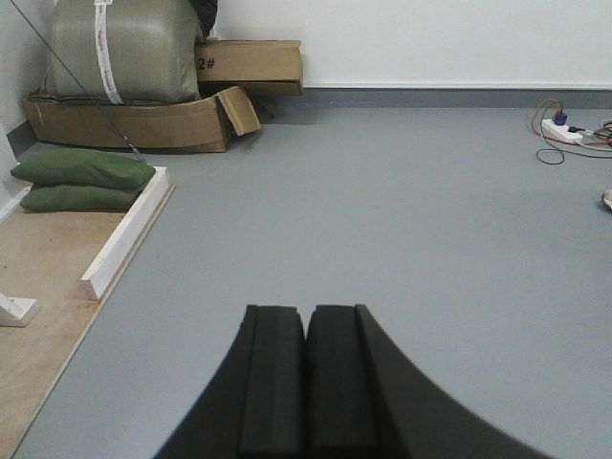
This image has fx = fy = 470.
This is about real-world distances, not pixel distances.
(1) Report the point-to-point distance between the spot at pixel x=186, y=438 and the spot at pixel x=337, y=58.
Solution: About 2.51 m.
(2) Give me the range from the camera to the spot at pixel x=78, y=308.
Solution: Depth: 1.36 m.
(3) Find the depth of the spot at pixel x=329, y=152.
Solution: The spot at pixel x=329, y=152 sits about 2.15 m away.
(4) Of the spot at pixel x=318, y=334 and the spot at pixel x=284, y=224, which one is farther from the camera?
Solution: Looks like the spot at pixel x=284, y=224.
(5) From this vantage point, how far off is the spot at pixel x=186, y=438?
Solution: Maybe 0.09 m.
(6) How far are the spot at pixel x=329, y=152 and the spot at pixel x=78, y=308 from each other?
Solution: Looks like 1.22 m.
